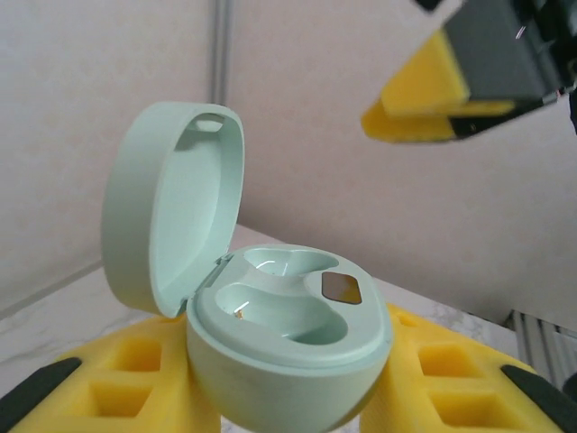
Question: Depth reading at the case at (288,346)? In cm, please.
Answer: 5.4

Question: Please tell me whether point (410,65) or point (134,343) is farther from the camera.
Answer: point (410,65)

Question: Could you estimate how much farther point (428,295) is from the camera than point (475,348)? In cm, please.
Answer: 69.3

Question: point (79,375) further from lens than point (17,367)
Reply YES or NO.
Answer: NO

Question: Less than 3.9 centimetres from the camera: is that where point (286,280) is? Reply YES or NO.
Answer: NO

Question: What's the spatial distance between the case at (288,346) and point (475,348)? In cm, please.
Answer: 3.8

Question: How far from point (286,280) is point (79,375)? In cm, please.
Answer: 4.1

